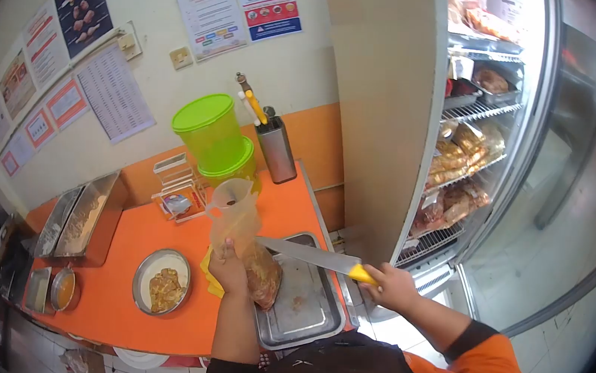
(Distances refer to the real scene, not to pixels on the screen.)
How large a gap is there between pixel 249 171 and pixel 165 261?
1.382 ft

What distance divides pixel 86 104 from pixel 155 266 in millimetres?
799

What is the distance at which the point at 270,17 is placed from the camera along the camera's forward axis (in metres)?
0.685

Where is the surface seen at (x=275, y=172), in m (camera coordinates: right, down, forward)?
(-0.083, -0.054, 0.868)

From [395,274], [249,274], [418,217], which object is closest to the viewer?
[395,274]

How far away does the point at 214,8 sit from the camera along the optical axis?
60.6 centimetres

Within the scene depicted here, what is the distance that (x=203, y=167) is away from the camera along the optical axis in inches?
28.27

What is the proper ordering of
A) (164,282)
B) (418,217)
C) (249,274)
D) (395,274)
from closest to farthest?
1. (395,274)
2. (249,274)
3. (164,282)
4. (418,217)

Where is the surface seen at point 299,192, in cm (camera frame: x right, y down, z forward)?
(0.7, 2.3, 85.6)

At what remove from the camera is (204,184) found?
34.02 inches

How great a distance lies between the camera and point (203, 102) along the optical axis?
2.099 feet

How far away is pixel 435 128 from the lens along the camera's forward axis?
1.148ft

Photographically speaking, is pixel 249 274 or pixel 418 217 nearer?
pixel 249 274

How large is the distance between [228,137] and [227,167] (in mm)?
104

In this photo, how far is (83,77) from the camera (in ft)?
1.943

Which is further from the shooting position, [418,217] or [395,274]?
[418,217]

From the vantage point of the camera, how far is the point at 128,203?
3.310ft

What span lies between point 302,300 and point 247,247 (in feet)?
0.690

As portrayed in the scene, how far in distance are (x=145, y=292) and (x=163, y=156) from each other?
675 mm

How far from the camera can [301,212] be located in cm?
79.4

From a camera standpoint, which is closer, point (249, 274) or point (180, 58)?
point (249, 274)

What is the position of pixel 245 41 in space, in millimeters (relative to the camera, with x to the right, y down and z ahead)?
(-192, -543, 730)

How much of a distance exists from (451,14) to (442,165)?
1.241ft
